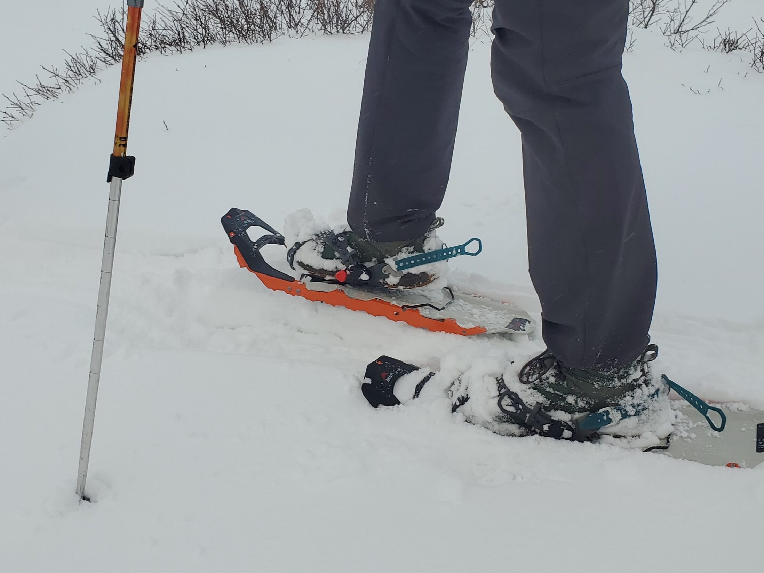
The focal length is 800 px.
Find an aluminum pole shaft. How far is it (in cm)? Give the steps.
Pixel: (101, 330)
Edges: (79, 495), (117, 180)
Apparent span = √((117 - 79)² + (495 - 180)²) = 317 px
Real span ≈ 39.3 cm
Depth = focal length × real span / apparent span = 800 × 39.3 / 317 = 99.2 cm
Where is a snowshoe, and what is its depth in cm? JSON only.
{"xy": [682, 441], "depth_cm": 118.2}
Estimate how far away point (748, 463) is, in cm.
112.9
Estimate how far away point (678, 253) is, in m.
1.67
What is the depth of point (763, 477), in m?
1.10
